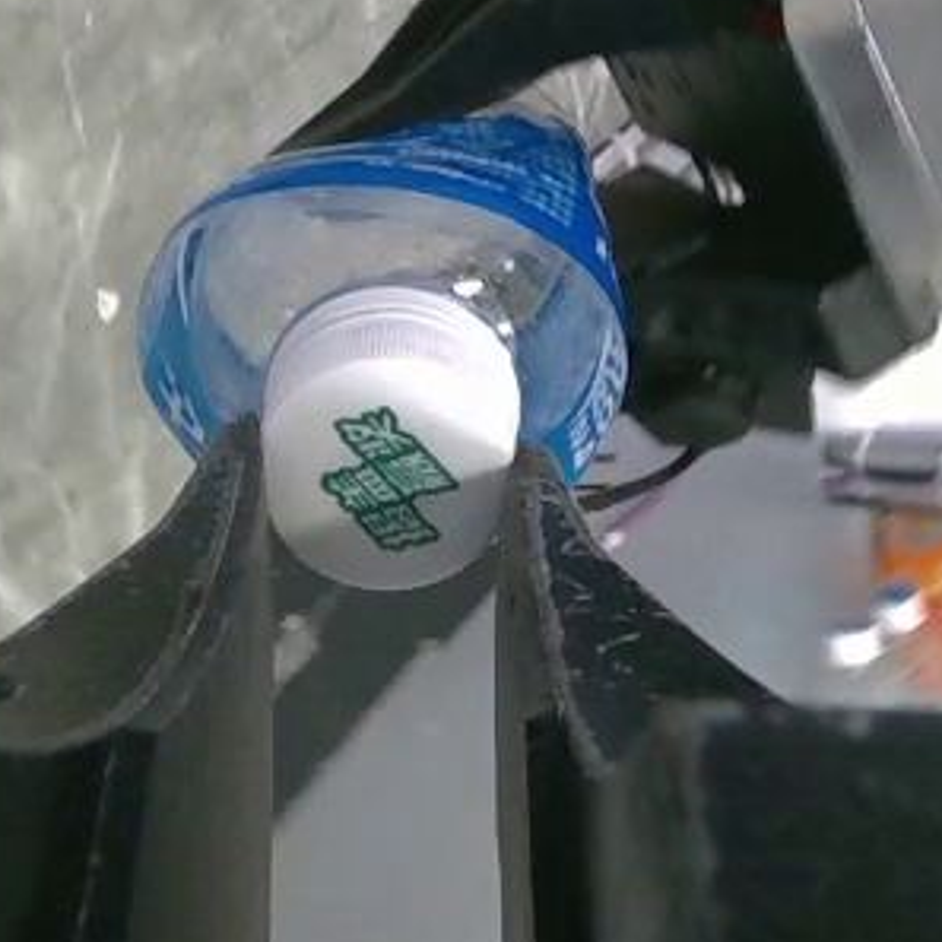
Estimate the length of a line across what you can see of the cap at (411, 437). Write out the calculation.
Physical span: about 2.9 cm
Endpoints: (264, 437), (515, 437)
Span in the image = 515 - 264 = 251 px
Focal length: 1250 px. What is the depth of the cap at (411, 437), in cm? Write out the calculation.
Distance from the camera = focal length * physical span / span in the image = 1250 * 2.9 / 251 = 14.4 cm
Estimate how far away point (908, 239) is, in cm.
14.5
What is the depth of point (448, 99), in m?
0.225
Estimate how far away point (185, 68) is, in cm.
41.6
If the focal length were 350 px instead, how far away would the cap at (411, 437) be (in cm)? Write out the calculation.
Distance from the camera = focal length * physical span / span in the image = 350 * 2.9 / 251 = 4.0 cm
